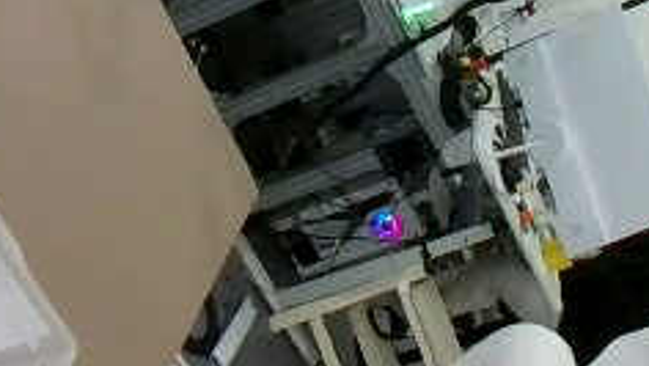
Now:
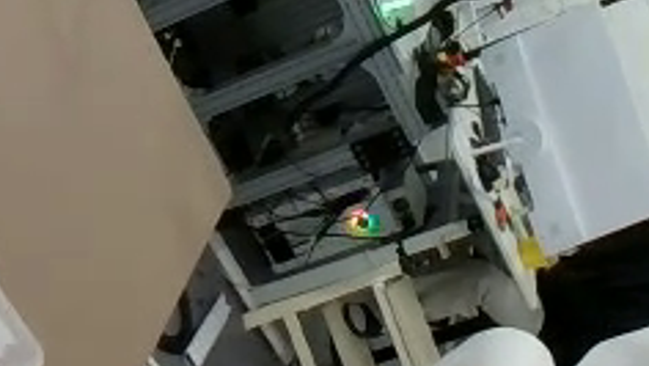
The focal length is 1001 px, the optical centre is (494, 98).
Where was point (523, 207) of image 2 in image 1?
[547, 209]
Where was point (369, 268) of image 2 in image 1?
[394, 271]
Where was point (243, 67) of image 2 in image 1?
[268, 71]
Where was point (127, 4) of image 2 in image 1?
[156, 10]
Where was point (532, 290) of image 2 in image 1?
[555, 291]
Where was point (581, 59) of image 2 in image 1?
[604, 61]
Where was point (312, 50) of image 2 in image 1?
[336, 55]
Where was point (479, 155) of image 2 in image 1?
[503, 158]
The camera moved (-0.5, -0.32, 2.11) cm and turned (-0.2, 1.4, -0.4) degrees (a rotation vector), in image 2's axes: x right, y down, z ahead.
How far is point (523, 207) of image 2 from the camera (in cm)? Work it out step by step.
In image 1: (547, 209)
Lens distortion: small
With the camera's turn undone = (547, 209) rotated by (0.2, -1.4, 0.4) degrees = (522, 206)
Shift in x = 522 − 523 = -1 px, too small to triangulate
Depth by eye ≈ 260.2 cm
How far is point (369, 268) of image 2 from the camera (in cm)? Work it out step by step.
In image 1: (394, 271)
Lens distortion: small
With the camera's turn undone = (394, 271) rotated by (0.2, -1.4, 0.4) degrees = (368, 267)
Shift in x = 368 − 369 = -1 px, too small to triangulate
Depth by eye ≈ 272.4 cm
